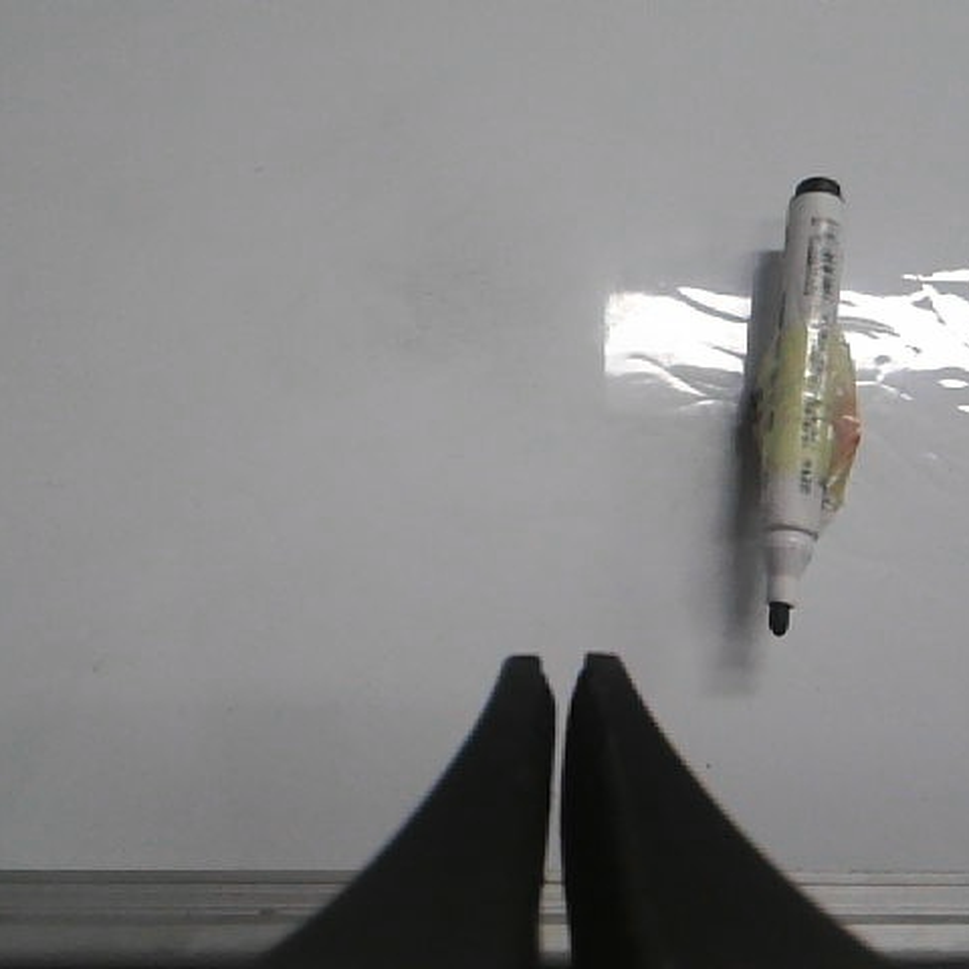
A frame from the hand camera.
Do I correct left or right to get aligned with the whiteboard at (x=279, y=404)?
left
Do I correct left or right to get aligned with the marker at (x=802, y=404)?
right
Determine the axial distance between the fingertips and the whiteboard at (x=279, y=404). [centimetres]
~16.4 cm
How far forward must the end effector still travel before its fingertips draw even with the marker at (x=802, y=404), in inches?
~5.6 in
